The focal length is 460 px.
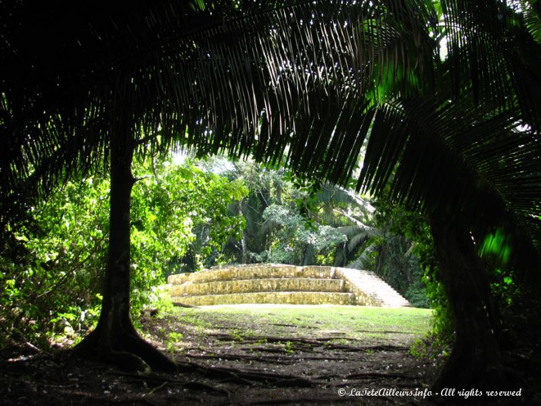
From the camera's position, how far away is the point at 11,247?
4223mm

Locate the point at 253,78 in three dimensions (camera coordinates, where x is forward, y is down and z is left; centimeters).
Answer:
(226, -61, 9)

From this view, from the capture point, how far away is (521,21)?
299cm

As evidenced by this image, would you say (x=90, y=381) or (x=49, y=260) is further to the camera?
(x=49, y=260)

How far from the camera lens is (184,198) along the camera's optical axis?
916 centimetres

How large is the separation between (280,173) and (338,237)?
516cm

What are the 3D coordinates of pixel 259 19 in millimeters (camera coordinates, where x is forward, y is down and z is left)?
(2191, -883, 54)

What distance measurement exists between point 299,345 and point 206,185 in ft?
12.1

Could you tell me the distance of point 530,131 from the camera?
2541 millimetres

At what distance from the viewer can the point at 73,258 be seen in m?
7.77

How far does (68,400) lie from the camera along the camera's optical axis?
14.7 ft

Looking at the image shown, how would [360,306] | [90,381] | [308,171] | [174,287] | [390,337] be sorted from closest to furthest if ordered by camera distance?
[308,171], [90,381], [390,337], [360,306], [174,287]

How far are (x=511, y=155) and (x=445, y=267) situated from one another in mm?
2679

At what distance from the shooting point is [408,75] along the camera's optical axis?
8.25 feet

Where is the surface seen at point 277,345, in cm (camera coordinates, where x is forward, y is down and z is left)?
(906, 283, -14)

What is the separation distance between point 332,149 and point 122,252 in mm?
4607

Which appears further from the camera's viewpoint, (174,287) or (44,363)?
(174,287)

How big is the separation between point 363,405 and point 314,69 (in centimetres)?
366

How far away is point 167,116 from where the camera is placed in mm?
2260

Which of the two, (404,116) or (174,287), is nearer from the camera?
(404,116)

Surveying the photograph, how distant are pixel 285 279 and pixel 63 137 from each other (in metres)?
20.6

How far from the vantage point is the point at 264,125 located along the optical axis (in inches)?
95.2

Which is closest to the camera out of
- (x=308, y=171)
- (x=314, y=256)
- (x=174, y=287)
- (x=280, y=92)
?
(x=280, y=92)
